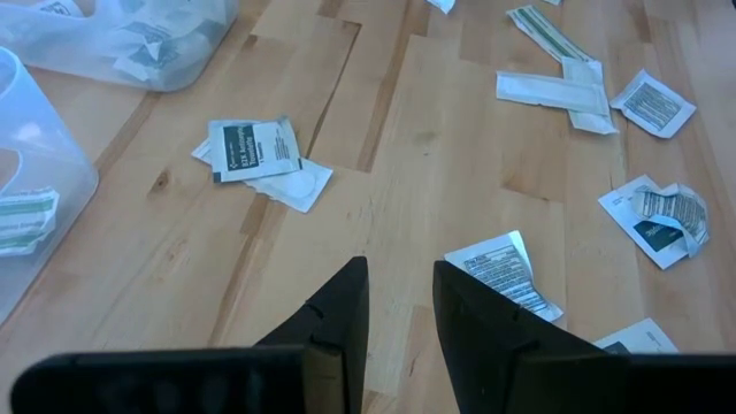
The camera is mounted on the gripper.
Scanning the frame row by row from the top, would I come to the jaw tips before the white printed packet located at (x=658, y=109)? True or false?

False

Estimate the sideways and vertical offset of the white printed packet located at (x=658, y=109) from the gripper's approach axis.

Right by 22.1cm and up by 3.0cm

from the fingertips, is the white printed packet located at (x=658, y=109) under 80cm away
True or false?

True

